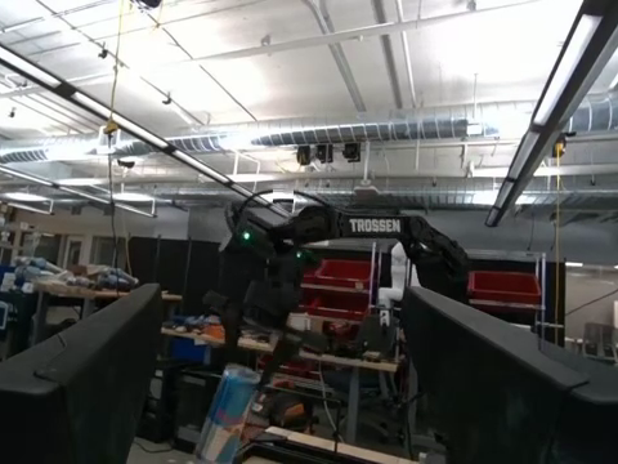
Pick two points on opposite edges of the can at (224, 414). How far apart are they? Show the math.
True size ≈ 4.7 cm
Endpoints: (210, 410), (244, 421)
Size in the image = √((244 − 210)² + (421 − 410)²) = 36 px
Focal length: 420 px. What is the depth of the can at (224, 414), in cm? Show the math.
Distance = focal length × true size / size in the image = 420 × 4.7 / 36 = 54.8 cm
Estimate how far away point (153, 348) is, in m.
0.095
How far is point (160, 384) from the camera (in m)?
3.216
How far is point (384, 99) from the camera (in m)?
3.594
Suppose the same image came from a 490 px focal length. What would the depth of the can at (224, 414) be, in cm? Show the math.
Distance = focal length × true size / size in the image = 490 × 4.7 / 36 = 64.0 cm
